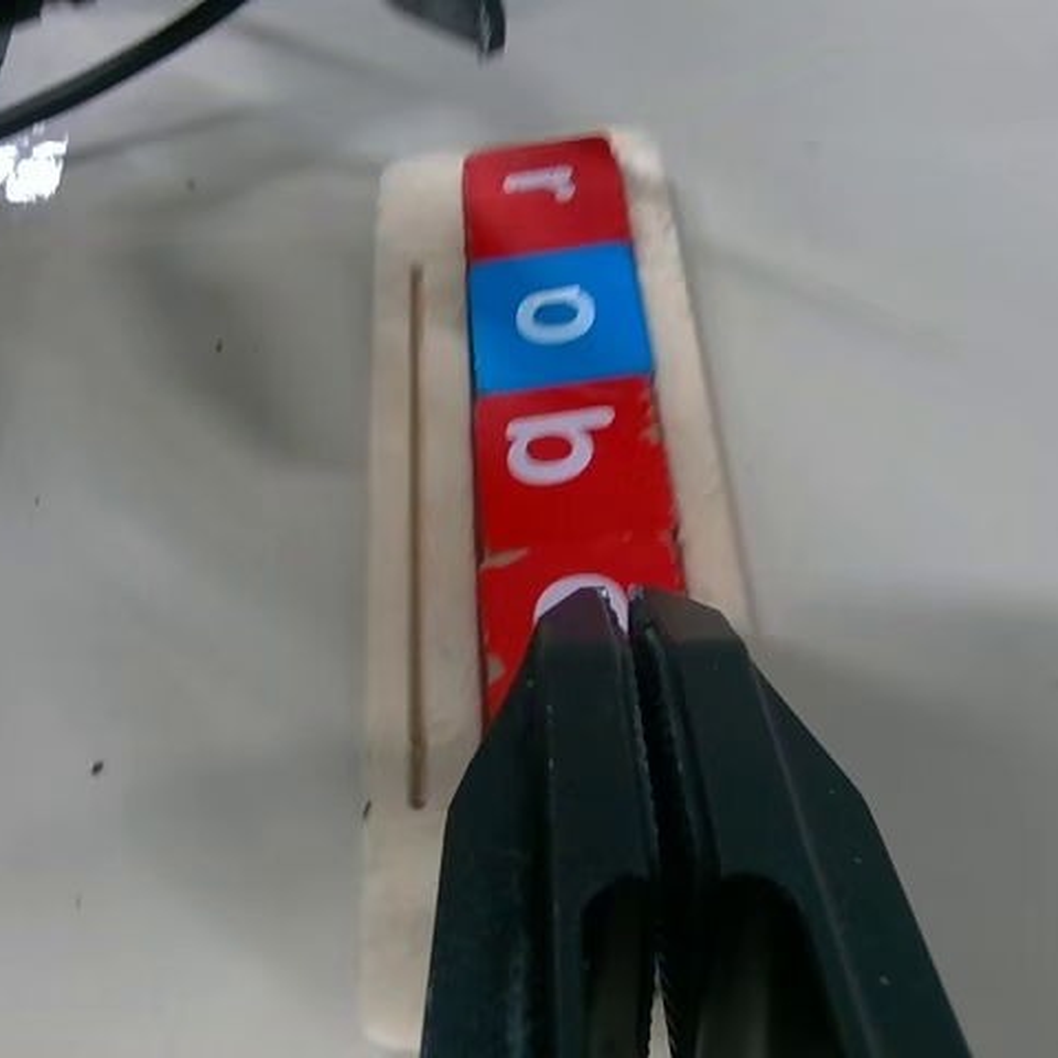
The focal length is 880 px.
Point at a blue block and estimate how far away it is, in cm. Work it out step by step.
Position in the image: (556, 318)
Edges: (471, 328), (642, 308)
Size in pixels = √((642 - 471)² + (328 - 308)²) = 172 px
True size ≈ 3.1 cm
Distance from the camera = focal length · true size / size in pixels = 880 · 3.1 / 172 = 15.9 cm
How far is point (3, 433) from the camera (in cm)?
17.4
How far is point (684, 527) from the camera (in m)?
0.147
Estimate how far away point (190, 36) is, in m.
0.222
